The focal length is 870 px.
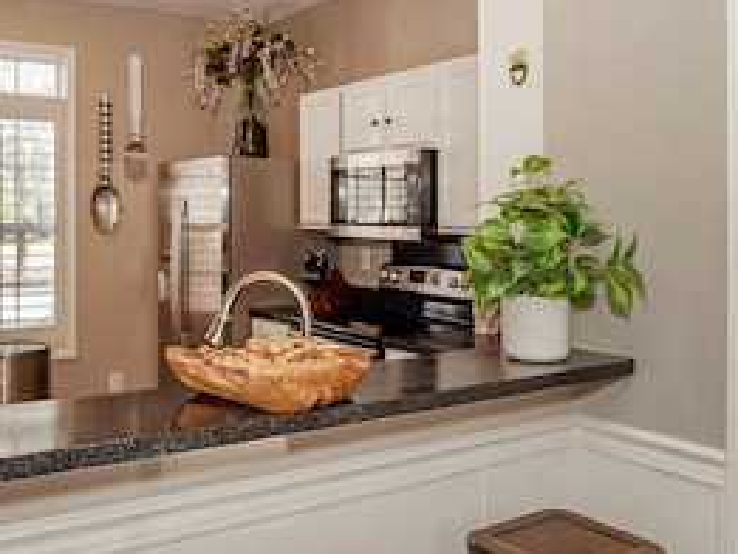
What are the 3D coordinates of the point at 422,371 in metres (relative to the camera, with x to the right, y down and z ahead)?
(0.13, 0.21, 2.02)

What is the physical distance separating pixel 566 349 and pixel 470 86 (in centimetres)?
163

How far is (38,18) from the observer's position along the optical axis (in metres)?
4.94

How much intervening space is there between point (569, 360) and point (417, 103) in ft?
6.23

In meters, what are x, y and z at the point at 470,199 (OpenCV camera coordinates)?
(0.42, -0.32, 3.52)

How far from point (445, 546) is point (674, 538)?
540 millimetres

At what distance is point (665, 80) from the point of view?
2.00 metres

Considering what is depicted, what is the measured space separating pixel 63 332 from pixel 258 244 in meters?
1.36

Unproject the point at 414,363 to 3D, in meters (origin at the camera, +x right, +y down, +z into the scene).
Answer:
(0.11, 0.20, 2.11)

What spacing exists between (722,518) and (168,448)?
124 cm

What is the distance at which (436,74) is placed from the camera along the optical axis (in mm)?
3661

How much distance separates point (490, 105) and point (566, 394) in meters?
1.04

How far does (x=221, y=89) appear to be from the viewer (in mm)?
5159

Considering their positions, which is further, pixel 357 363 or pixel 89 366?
pixel 89 366

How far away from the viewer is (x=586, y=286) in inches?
82.4

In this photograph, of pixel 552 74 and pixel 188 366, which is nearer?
pixel 188 366

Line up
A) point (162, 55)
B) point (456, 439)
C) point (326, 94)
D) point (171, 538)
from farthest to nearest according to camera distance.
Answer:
1. point (162, 55)
2. point (326, 94)
3. point (456, 439)
4. point (171, 538)

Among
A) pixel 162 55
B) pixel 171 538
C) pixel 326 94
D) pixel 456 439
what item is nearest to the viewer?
pixel 171 538

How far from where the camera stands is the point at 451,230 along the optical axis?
11.9 ft

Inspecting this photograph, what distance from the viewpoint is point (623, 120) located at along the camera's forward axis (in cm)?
211

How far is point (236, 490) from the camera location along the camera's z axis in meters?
1.73

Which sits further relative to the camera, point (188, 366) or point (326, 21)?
point (326, 21)

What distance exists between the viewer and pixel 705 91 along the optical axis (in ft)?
6.29
